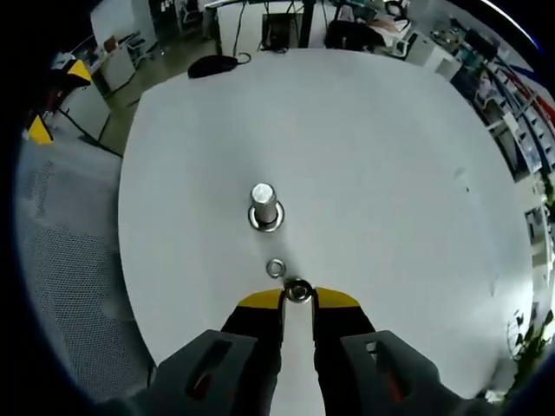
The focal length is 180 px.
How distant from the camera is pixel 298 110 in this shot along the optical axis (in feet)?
0.828

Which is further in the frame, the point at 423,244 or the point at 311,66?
the point at 311,66

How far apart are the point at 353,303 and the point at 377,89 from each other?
40.7cm

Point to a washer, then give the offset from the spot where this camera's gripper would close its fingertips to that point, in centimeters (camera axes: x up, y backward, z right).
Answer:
(297, 289), offset (-0.1, 0.8, -0.6)

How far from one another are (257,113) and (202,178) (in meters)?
0.125

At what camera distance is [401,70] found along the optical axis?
37.6 centimetres

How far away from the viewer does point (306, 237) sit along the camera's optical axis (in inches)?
7.53

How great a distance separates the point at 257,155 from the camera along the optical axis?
220 millimetres

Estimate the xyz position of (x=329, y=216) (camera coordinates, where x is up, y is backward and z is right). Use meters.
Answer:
(-0.008, -0.201, 0.043)

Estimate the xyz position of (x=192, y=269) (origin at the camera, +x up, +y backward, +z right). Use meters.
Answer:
(-0.065, -0.170, -0.104)

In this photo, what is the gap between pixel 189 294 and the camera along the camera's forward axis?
16.1cm

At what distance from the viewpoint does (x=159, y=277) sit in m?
0.162

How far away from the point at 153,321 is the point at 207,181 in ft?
0.629

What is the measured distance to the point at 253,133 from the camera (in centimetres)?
23.1

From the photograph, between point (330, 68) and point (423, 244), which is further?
point (330, 68)

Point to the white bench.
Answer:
(390,191)

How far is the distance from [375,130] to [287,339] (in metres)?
0.311

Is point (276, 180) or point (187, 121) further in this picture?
point (187, 121)

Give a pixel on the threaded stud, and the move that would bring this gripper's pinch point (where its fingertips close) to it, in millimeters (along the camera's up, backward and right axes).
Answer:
[264, 204], offset (58, -5, -29)

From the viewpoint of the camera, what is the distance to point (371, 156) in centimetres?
23.4
